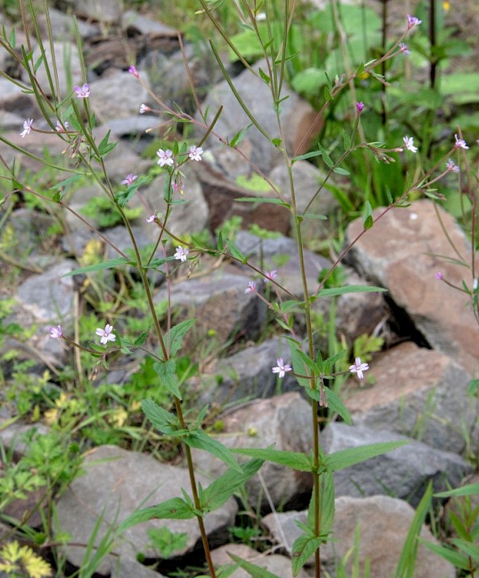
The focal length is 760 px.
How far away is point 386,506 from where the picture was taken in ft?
7.19

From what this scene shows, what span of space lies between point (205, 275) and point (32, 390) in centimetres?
93

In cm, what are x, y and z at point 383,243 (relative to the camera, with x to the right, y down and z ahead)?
(61, -19, 329)

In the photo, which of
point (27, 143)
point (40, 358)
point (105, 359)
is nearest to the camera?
point (105, 359)

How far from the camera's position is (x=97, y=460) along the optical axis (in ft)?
7.62

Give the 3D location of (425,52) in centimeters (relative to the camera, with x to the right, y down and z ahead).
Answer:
(86, -109, 359)

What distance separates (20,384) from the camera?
2.56 metres

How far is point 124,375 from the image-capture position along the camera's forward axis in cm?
269

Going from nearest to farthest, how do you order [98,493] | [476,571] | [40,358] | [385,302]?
[476,571], [98,493], [40,358], [385,302]

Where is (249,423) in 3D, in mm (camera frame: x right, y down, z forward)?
(34, 442, 2503)

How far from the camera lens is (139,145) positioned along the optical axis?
13.3 feet

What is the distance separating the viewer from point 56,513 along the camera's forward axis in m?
2.11

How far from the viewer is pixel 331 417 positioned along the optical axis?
2.63 metres

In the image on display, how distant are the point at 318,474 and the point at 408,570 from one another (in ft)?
2.56

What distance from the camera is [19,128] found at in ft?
13.6

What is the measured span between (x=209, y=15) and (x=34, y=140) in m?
2.98

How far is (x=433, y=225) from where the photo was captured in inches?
133

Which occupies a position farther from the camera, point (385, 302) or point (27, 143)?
point (27, 143)

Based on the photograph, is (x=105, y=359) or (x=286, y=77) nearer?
(x=105, y=359)

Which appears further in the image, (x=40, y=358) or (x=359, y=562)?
(x=40, y=358)

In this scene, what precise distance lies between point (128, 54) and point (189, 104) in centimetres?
70

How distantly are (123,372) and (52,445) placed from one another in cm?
58

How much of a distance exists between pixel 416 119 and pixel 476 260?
141 centimetres
